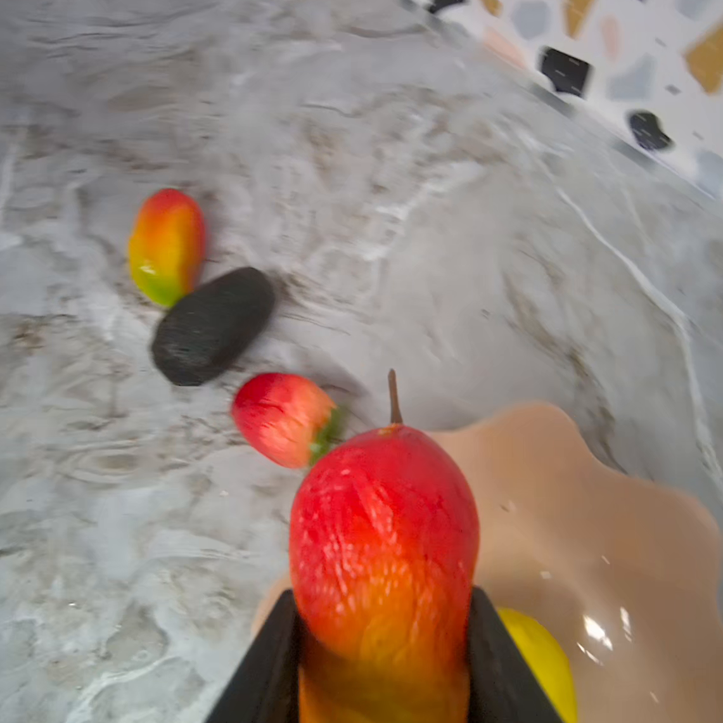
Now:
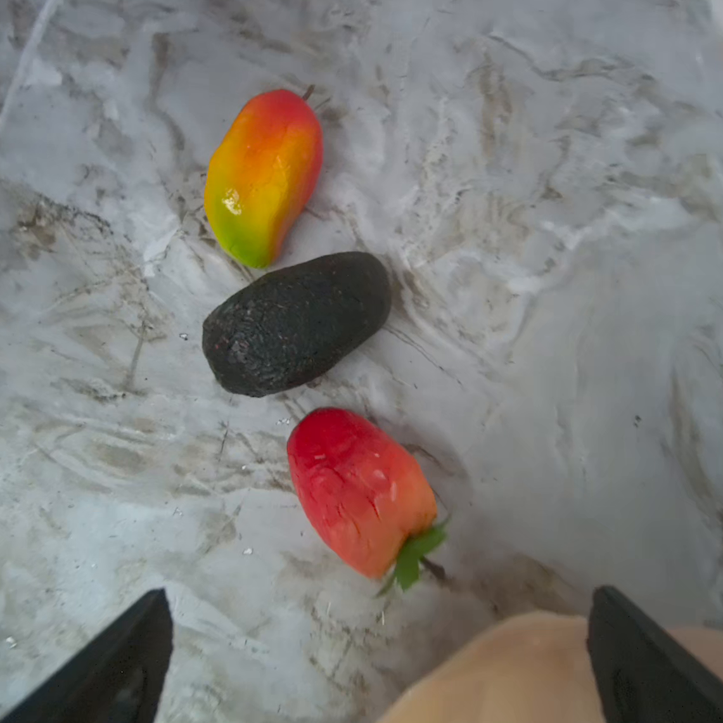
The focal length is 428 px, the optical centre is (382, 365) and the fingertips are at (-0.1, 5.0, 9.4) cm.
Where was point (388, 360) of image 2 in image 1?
[290, 335]
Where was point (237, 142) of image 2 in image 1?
[141, 230]
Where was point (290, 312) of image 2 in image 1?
[198, 315]
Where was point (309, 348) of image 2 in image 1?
[219, 333]
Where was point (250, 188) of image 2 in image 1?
[156, 253]
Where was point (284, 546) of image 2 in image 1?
[249, 481]
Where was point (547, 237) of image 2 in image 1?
[383, 217]
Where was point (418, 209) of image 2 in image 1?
[285, 232]
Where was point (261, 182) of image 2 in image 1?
[161, 247]
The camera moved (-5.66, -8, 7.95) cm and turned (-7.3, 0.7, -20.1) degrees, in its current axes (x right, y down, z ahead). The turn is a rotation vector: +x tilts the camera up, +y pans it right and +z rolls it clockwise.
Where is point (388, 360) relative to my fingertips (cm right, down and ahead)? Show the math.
Match in image 1: (290, 335)
Lens distortion: small
Without the rotation = (290, 335) rotated by (7.3, -0.7, 20.1) degrees = (308, 249)
Parallax in y = 249 - 360 = -111 px
Pixels from centre = 249 - 365 = -116 px
Depth = (focal length · move down - pixels from centre · move ahead) / parallax = (428 · (-8) - (-116) · 7.95) / (-111) = (-3424 - (-922.2)) / (-111) = -2501.8 / (-111) = 22.5 cm
Right of the camera = (x - centre x) · depth / focal length = (388 - 382) · 22.5 / 428 = 0.3 cm
Down from the camera = (y - centre y) · depth / focal length = (360 - 365) · 22.5 / 428 = -0.3 cm
From the fingertips = (right, down, depth) - fingertips = (0.3, -0.3, 22.5) - (-0.1, 5.0, 9.4) = (0.4, -5.3, 13.1) cm
Would closing now pinch that exact spot? no
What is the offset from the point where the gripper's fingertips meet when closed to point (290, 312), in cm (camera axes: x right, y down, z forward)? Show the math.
Match in image 1: (198, 315)
Lens distortion: small
Without the rotation = (198, 315) rotated by (7.3, -0.7, 20.1) degrees = (225, 195)
Parallax in y = 195 - 312 = -117 px
Pixels from centre = 195 - 365 = -170 px
Depth = (focal length · move down - pixels from centre · move ahead) / parallax = (428 · (-8) - (-170) · 7.95) / (-117) = (-3424 - (-1351.5)) / (-117) = -2072.5 / (-117) = 17.7 cm
Right of the camera = (x - centre x) · depth / focal length = (290 - 382) · 17.7 / 428 = -3.8 cm
Down from the camera = (y - centre y) · depth / focal length = (312 - 365) · 17.7 / 428 = -2.2 cm
From the fingertips = (right, down, depth) - fingertips = (-3.8, -2.2, 17.7) - (-0.1, 5.0, 9.4) = (-3.7, -7.2, 8.3) cm
Would closing now pinch that exact spot? no
